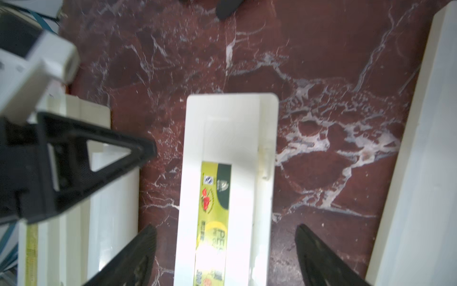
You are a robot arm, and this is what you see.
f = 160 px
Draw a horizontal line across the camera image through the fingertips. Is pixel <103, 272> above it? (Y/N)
N
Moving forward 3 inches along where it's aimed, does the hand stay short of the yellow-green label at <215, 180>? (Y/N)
N
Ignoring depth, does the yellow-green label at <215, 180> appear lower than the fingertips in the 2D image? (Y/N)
N
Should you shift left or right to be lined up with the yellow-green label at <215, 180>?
Left
